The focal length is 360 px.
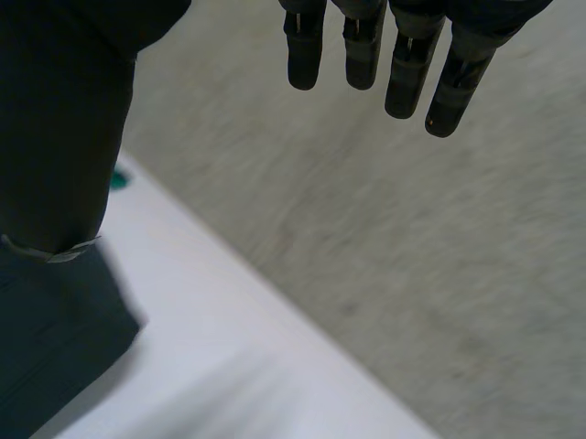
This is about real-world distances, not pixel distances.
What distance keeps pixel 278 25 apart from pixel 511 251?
1.929ft

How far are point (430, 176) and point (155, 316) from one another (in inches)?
19.02

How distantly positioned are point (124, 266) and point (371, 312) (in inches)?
16.40

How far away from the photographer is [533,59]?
21.95 inches

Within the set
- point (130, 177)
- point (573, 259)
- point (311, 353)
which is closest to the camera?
point (573, 259)

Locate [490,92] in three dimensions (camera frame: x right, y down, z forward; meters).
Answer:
(0.323, -0.200, 0.577)

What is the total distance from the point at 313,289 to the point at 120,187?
50.7 centimetres

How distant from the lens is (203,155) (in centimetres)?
75.6

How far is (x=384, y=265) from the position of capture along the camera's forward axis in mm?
627

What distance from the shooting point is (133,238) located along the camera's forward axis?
2.177ft

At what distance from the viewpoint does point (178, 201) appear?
2.545 ft

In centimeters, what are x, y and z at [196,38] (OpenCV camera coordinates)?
(-20.1, -38.2, 77.1)

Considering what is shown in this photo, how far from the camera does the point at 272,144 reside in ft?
2.311

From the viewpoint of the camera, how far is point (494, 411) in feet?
1.848

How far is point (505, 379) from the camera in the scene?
559 mm

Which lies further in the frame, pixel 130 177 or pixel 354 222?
pixel 130 177

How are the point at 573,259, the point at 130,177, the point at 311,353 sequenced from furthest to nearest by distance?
the point at 130,177, the point at 311,353, the point at 573,259

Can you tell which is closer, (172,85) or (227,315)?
(227,315)

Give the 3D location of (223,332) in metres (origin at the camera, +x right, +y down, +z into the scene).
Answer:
(-0.104, 0.183, 0.569)

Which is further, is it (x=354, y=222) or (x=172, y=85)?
(x=172, y=85)

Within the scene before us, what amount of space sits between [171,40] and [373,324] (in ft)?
2.378

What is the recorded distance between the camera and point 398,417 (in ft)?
2.013
